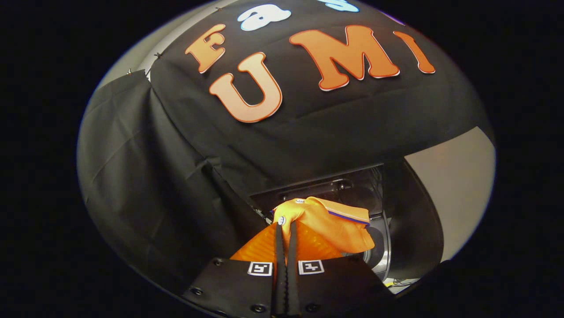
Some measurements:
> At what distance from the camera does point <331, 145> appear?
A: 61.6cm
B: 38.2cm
A
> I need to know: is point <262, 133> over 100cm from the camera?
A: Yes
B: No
B
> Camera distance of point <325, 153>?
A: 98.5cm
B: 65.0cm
B
